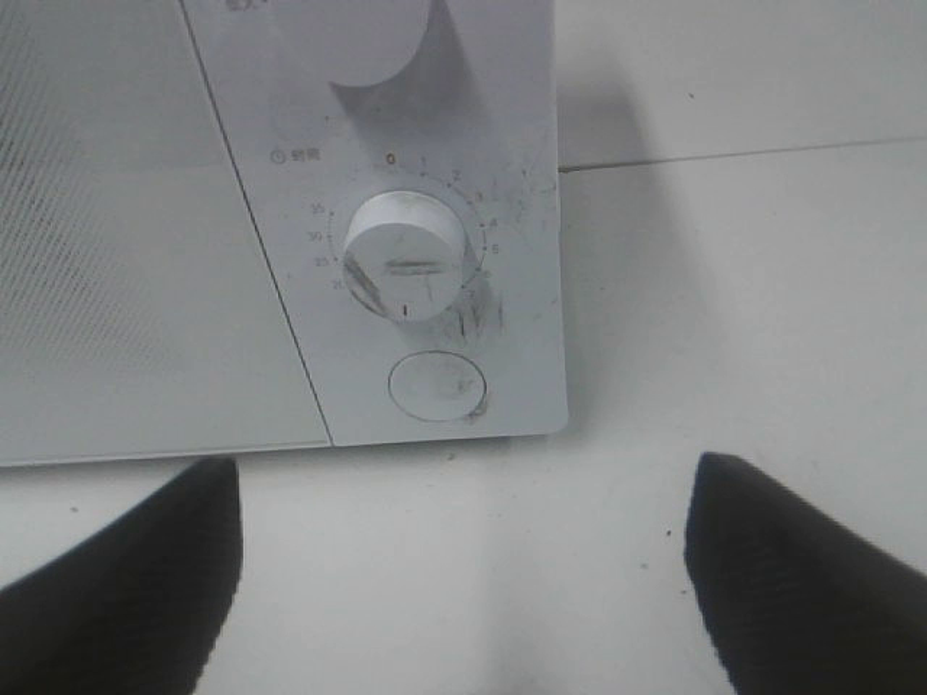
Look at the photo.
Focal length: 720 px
How far in the gripper's pointing direction does the microwave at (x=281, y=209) lie beyond the fingertips?
Options: 10.8 inches | 2.9 inches | 7.0 inches | 4.5 inches
4.5 inches
To point the jaws dead-on at the microwave, how much should they move horizontally and vertically in the end effector's frame?
Options: right 2.1 inches, up 1.0 inches | left 2.1 inches, down 1.0 inches | left 2.1 inches, up 1.0 inches | right 2.1 inches, down 1.0 inches
left 2.1 inches, up 1.0 inches
Is the round button at (x=436, y=387) positioned less than 10 inches from the arm's fingertips?
Options: Yes | No
Yes
